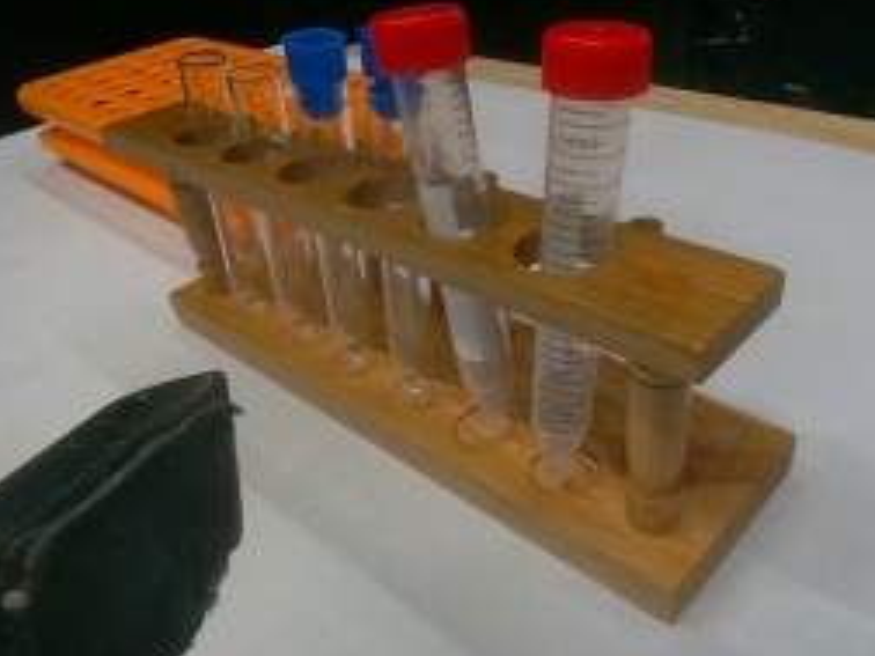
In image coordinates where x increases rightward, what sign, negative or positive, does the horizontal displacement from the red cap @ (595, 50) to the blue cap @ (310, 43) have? negative
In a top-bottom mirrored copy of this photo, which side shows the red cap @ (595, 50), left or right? right
